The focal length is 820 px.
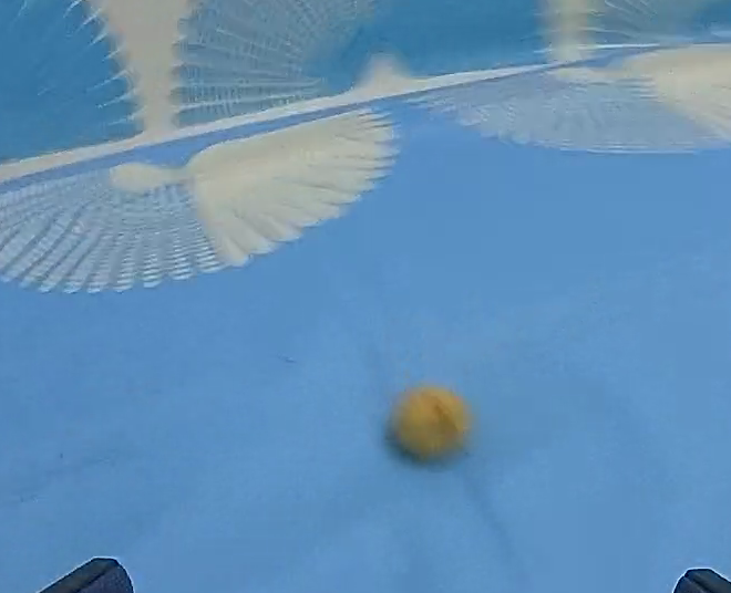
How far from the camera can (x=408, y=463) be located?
28.4cm

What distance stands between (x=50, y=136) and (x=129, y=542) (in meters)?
0.330

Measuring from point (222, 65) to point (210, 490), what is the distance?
332mm

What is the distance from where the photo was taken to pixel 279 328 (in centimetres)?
36.0

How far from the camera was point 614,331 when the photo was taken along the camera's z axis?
0.329m

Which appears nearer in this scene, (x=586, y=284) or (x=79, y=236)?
(x=586, y=284)

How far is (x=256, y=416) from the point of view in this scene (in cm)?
31.5

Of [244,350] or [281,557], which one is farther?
[244,350]

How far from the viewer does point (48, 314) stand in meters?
0.396

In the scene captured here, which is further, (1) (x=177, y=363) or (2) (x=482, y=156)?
(2) (x=482, y=156)

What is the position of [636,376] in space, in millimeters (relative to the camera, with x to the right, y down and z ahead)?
(104, 30, 305)

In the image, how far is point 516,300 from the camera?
0.355 m

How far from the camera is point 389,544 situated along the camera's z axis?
25.5 cm

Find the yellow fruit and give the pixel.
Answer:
(430,422)

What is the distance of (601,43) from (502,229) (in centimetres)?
27.9

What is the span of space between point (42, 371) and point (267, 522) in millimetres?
151

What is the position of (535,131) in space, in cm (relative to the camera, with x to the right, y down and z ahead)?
(10.2, -10.2, 49.0)

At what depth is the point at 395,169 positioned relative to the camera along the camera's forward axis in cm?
46.9
